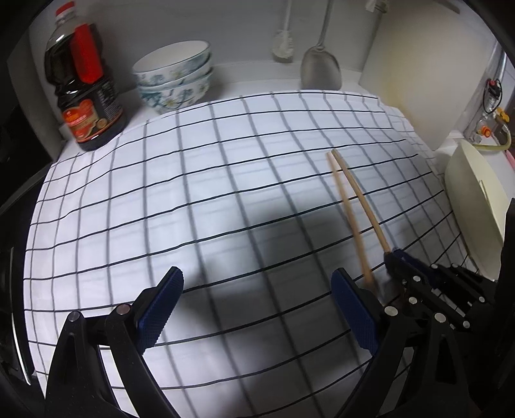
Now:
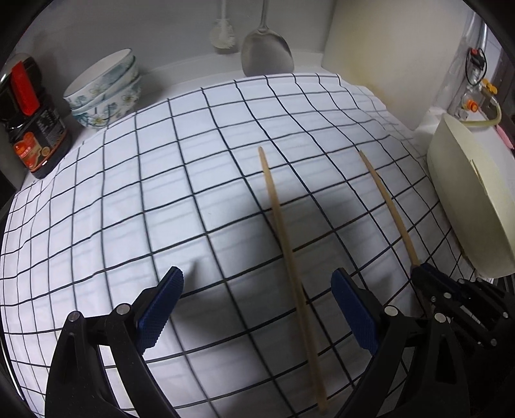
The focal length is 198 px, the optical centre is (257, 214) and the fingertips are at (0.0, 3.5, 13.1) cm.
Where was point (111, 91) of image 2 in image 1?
[190, 77]
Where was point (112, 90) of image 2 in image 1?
[191, 76]
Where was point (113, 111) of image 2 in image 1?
[188, 97]
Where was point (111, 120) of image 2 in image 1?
[182, 105]
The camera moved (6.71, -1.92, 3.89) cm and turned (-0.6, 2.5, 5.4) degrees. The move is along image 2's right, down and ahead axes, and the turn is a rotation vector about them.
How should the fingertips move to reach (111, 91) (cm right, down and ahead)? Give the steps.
In image 1: (190, 77)
Lens distortion: too large to triangulate
Depth by eye ≈ 15.6 cm
Right of the camera ≈ -18.0 cm
Down from the camera ≈ -15.2 cm
Offset = (right, down, depth) - fingertips = (-18.0, -15.2, 15.6) - (0.0, 3.5, 13.1) = (-18.0, -18.7, 2.5) cm
Between the fingers? no
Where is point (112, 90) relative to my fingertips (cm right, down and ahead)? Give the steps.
In image 1: (191, 76)
Lens distortion: too large to triangulate
Depth by eye ≈ 15.6 cm
Right of the camera ≈ -17.8 cm
Down from the camera ≈ -15.3 cm
Offset = (right, down, depth) - fingertips = (-17.8, -15.3, 15.6) - (0.0, 3.5, 13.1) = (-17.8, -18.8, 2.5) cm
Between the fingers? no
